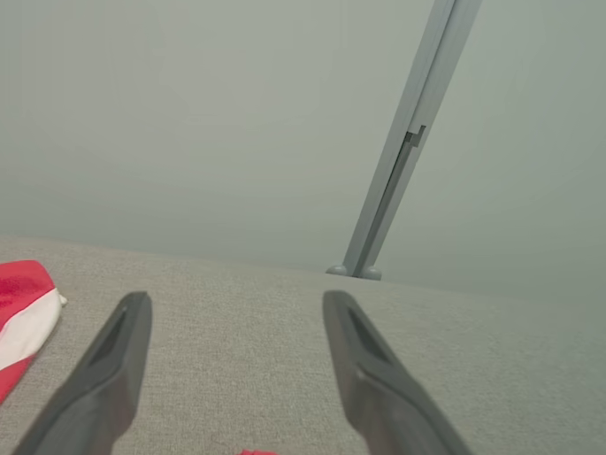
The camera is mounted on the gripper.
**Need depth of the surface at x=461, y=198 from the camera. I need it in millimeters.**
828

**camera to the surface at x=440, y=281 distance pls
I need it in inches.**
35.5

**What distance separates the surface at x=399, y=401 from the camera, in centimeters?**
7.5

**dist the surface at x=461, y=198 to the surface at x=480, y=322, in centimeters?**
41.1

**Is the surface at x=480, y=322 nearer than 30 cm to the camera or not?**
no

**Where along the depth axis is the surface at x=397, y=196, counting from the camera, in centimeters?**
79.7

